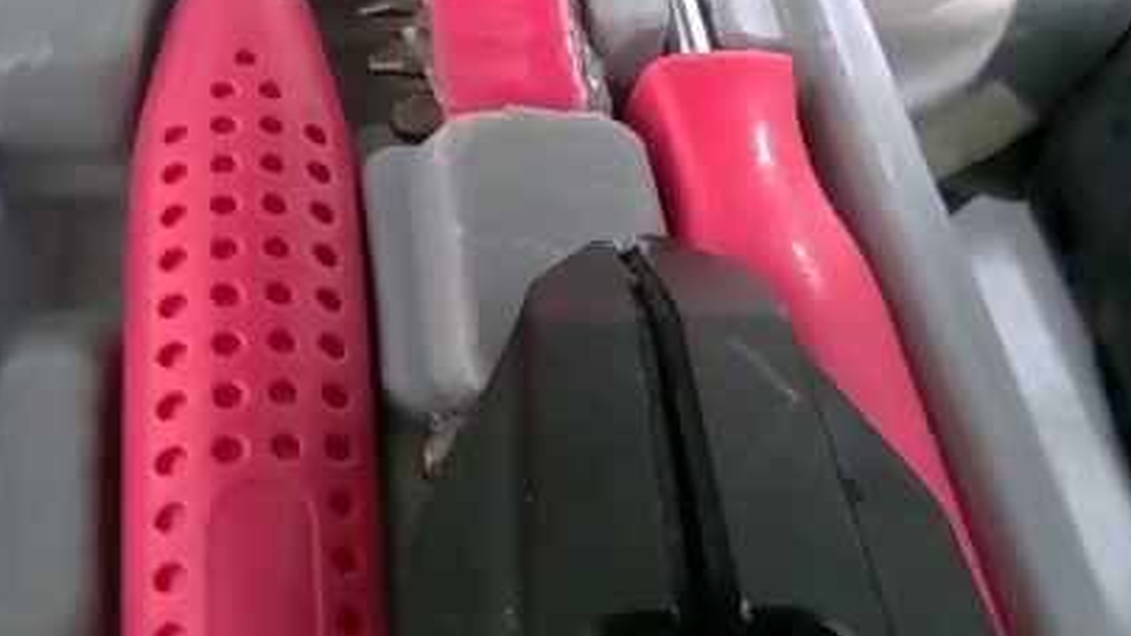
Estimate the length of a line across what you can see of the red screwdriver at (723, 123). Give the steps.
True size ≈ 1.7 cm
Opposite edges: (649, 153), (792, 96)
Size in the image = √((792 − 649)² + (153 − 96)²) = 154 px
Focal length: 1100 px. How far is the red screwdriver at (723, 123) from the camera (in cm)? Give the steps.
Depth = focal length × true size / size in the image = 1100 × 1.7 / 154 = 12.1 cm
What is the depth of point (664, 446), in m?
0.066
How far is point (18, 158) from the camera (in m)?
0.109
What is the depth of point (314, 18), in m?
0.129
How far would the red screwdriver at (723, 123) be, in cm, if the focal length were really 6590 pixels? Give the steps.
Depth = focal length × true size / size in the image = 6590 × 1.7 / 154 = 72.7 cm
